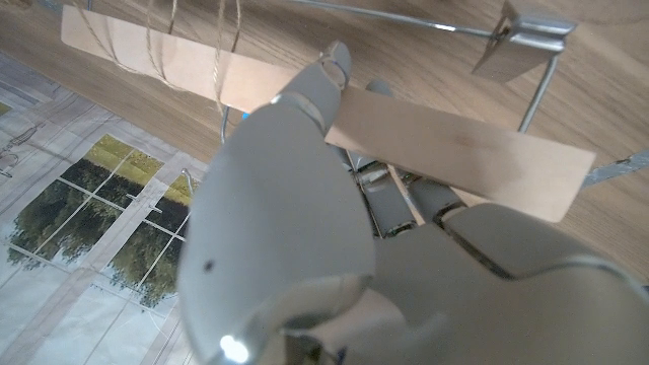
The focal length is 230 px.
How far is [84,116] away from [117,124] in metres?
0.070

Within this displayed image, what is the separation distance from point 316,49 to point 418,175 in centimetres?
18.0

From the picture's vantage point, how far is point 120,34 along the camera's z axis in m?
0.168

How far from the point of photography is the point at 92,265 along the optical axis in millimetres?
436

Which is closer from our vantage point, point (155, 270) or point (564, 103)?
point (564, 103)

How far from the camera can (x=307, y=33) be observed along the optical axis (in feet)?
0.746

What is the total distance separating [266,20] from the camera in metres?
0.233

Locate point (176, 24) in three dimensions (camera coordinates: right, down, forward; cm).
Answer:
(-17.7, -18.6, 28.0)

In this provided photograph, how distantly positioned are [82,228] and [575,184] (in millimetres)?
693

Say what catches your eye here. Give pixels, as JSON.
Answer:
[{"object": "wooden hanger", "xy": [407, 132]}]

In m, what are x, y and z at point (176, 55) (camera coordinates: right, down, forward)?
(-0.098, -0.084, 0.154)

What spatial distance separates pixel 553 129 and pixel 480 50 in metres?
0.102

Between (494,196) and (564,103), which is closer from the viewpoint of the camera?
(494,196)

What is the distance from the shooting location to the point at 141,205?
500 millimetres

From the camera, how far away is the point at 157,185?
525mm

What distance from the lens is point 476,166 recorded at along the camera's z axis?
0.346 feet

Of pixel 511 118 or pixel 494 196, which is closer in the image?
pixel 494 196

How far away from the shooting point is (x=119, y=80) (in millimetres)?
432
